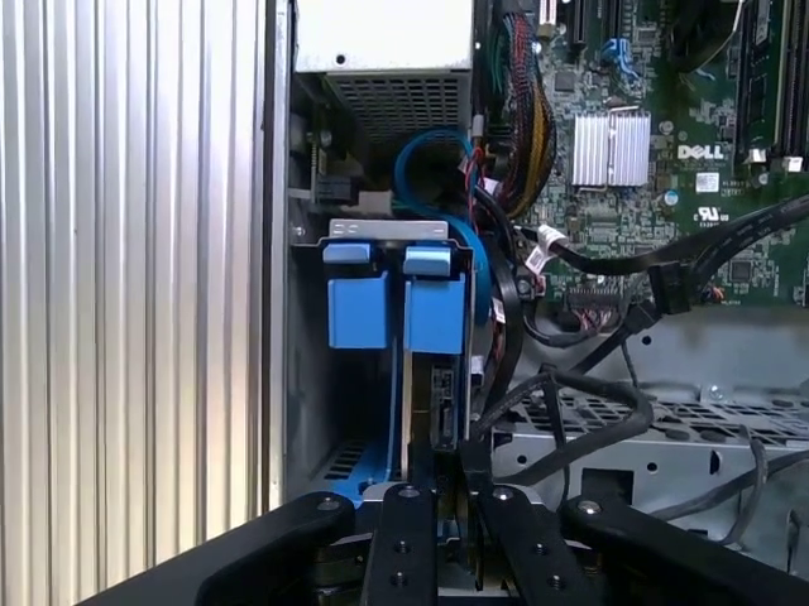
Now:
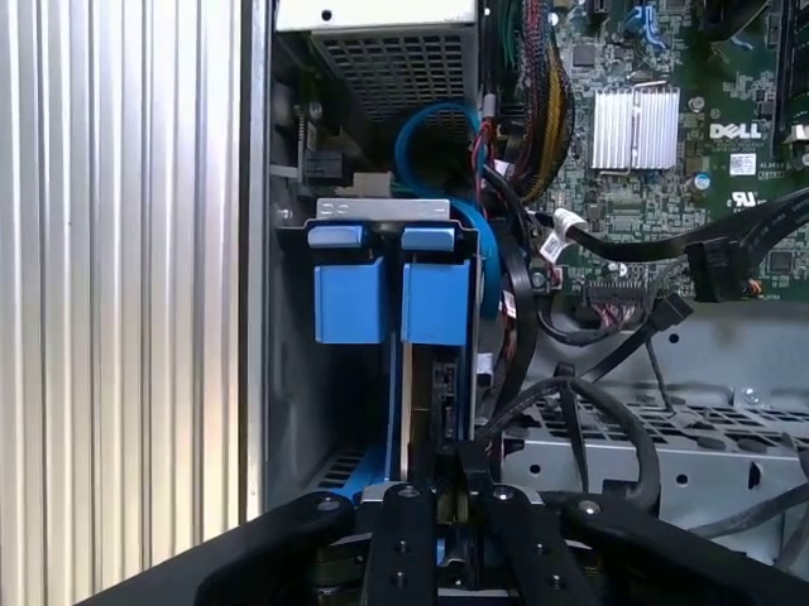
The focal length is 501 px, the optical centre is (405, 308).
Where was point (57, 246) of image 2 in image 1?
[63, 254]
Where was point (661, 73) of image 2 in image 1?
[634, 99]
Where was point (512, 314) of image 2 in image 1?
[501, 320]
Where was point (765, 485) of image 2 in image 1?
[724, 470]
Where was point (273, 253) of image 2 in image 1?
[289, 267]
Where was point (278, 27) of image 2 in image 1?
[297, 68]
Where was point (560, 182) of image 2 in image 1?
[543, 197]
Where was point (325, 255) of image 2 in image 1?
[337, 270]
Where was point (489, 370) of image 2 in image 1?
[480, 371]
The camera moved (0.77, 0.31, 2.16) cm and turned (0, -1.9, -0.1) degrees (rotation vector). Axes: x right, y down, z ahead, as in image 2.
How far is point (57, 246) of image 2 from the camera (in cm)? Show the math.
In image 1: (63, 254)
Lens distortion: small
With the camera's turn undone = (63, 254) rotated by (0, 1.9, 0.1) degrees = (87, 255)
Shift in x = 87 - 57 = 30 px
Pixels from centre = 87 - 405 = -318 px
Depth = (focal length · move right - pixels from centre · move ahead) / shift = (501 · 0.77 - (-318) · 2.16) / 30 = (385.77 - (-686.88)) / 30 = 1072.65 / 30 = 35.8 cm
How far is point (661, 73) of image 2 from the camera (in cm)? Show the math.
In image 1: (634, 99)
Lens distortion: small
With the camera's turn undone = (634, 99) rotated by (0, 1.9, 0.1) degrees = (655, 96)
Shift in y = 96 - 73 = 23 px
Pixels from centre = 96 - 308 = -212 px
Depth = (focal length · move down - pixels from centre · move ahead) / shift = (501 · 0.31 - (-212) · 2.16) / 23 = (155.31 - (-457.92)) / 23 = 613.23 / 23 = 26.7 cm
